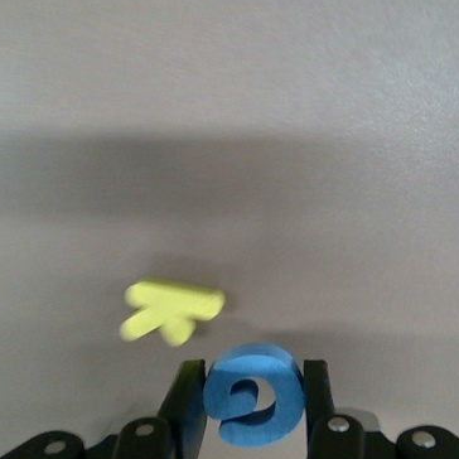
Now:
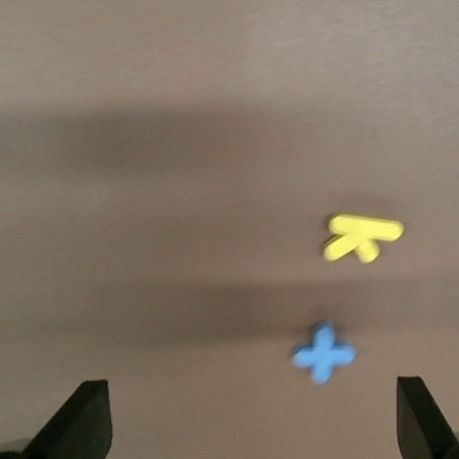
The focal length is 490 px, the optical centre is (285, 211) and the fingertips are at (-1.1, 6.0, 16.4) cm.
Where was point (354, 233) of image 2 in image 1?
[159, 307]
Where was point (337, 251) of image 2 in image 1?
[137, 329]
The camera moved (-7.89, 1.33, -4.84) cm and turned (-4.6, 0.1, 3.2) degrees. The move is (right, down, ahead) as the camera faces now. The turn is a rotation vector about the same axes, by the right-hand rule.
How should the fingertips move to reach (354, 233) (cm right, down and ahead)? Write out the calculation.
Same point in image 1: (159, 307)
Lens distortion: small
With the camera's turn undone = (159, 307) rotated by (4.6, -0.1, -3.2) degrees = (164, 274)
Parallax in x = 164 - 354 = -190 px
Pixels from centre = 164 - 285 = -121 px
Depth = (focal length × move right - pixels from centre × move ahead) / parallax = (490 × (-7.89) - (-121) × (-4.84)) / (-190) = (-3866.1 - 585.64) / (-190) = -4451.74 / (-190) = 23.4 cm
Right of the camera = (x - centre x) × depth / focal length = (354 - 285) × 23.4 / 490 = 3.3 cm
Down from the camera = (y - centre y) × depth / focal length = (233 - 211) × 23.4 / 490 = 1.1 cm
From the fingertips = (right, down, depth) - fingertips = (3.3, 1.1, 23.4) - (-1.1, 6.0, 16.4) = (4.4, -4.9, 7.0) cm
Between the fingers? no
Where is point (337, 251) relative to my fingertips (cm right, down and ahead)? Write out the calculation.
Same point in image 1: (137, 329)
Lens distortion: small
With the camera's turn undone = (137, 329) rotated by (4.6, -0.1, -3.2) degrees = (144, 296)
Parallax in x = 144 - 337 = -193 px
Pixels from centre = 144 - 285 = -141 px
Depth = (focal length × move right - pixels from centre × move ahead) / parallax = (490 × (-7.89) - (-141) × (-4.84)) / (-193) = (-3866.1 - 682.44) / (-193) = -4548.54 / (-193) = 23.6 cm
Right of the camera = (x - centre x) × depth / focal length = (337 - 285) × 23.6 / 490 = 2.5 cm
Down from the camera = (y - centre y) × depth / focal length = (251 - 211) × 23.6 / 490 = 1.9 cm
From the fingertips = (right, down, depth) - fingertips = (2.5, 1.9, 23.6) - (-1.1, 6.0, 16.4) = (3.6, -4.1, 7.2) cm
Between the fingers? no
